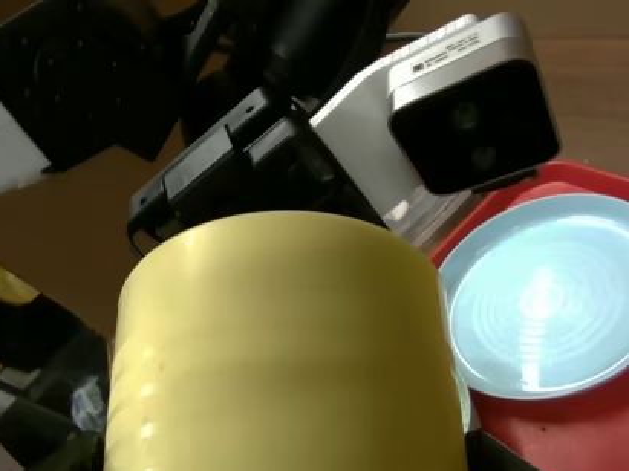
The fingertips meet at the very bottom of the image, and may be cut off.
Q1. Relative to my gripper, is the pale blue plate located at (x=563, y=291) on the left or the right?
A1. right

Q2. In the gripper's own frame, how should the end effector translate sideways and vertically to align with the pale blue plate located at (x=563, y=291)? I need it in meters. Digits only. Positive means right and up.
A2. (0.217, -0.101)

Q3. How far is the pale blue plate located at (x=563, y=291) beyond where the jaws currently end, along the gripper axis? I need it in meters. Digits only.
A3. 0.274

